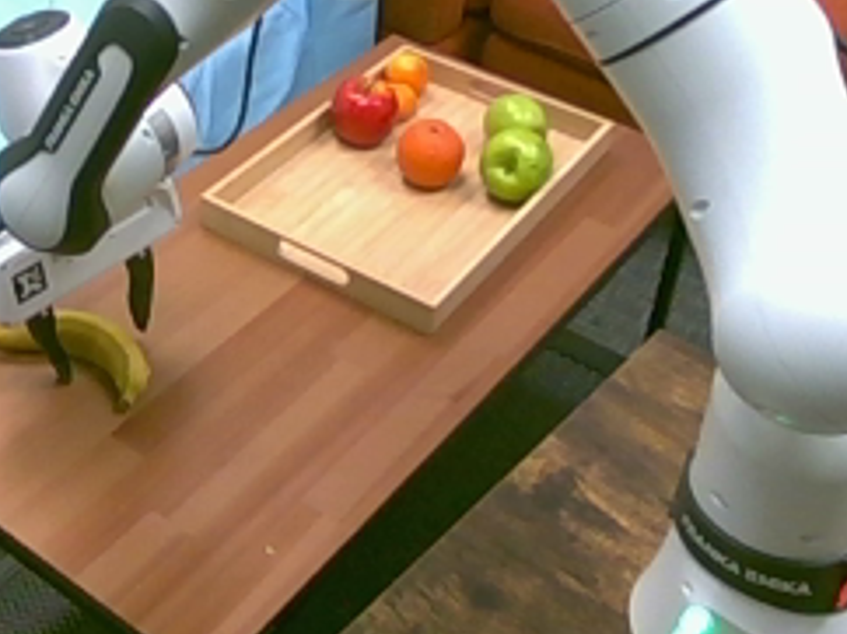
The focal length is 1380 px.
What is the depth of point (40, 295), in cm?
119.4
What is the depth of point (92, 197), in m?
0.99
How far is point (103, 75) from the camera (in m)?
0.93
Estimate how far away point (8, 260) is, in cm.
115.7
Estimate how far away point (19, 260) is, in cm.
116.4
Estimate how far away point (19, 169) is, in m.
1.00
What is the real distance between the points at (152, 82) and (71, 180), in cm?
11.4
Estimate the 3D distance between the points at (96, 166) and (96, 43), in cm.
9.5
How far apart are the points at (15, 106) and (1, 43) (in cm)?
5.1
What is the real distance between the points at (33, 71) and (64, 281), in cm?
21.7
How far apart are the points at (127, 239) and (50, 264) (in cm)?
8.0
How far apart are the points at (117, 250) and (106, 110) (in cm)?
31.3
